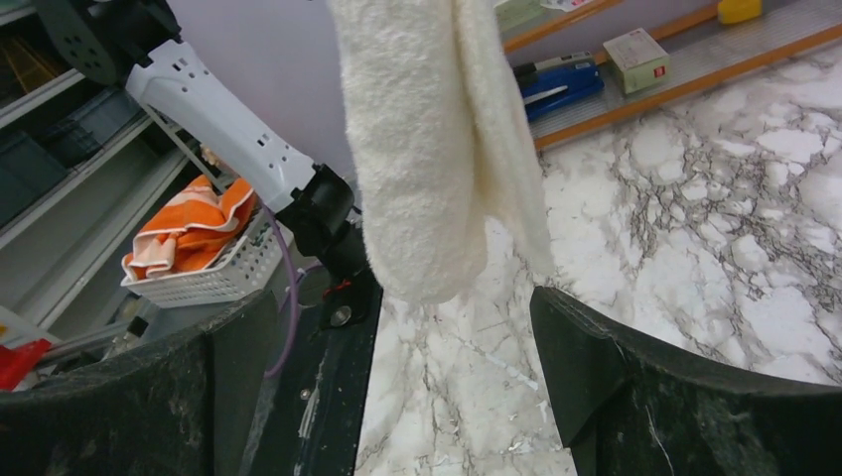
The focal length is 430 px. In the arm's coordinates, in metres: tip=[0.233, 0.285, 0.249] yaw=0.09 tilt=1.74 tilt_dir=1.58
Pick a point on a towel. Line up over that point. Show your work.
Towel: at (440, 138)
Where the gripper would land: below the image
Error right in the image ~ 0.030 m
Error up in the image ~ 0.024 m
Image right, in the arm's axes = (cos(yaw), sin(yaw)) = (cos(0.09), sin(0.09)) = (0.996, 0.090)
Image up, in the arm's axes = (-sin(yaw), cos(yaw)) = (-0.090, 0.996)
Move = error right * image right + error up * image up = 0.030 * (0.996, 0.090) + 0.024 * (-0.090, 0.996) = (0.028, 0.027) m
New position = tip + move = (0.233, 0.285) + (0.028, 0.027) = (0.261, 0.312) m
Length of the move = sqrt(0.028**2 + 0.027**2) = 0.039 m
Already lined up (within 0.02 m)? 0.039 >= 0.02, so no
